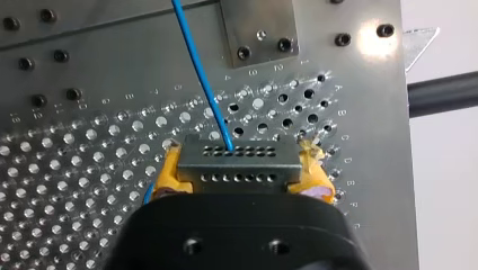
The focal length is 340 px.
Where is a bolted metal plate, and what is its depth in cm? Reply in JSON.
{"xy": [256, 27], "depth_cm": 24.8}
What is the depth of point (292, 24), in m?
0.246
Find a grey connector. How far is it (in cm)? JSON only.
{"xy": [237, 153], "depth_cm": 12.4}
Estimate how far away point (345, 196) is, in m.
0.284
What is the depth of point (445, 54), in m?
0.284
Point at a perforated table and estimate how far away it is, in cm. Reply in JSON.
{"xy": [85, 169], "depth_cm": 29.1}
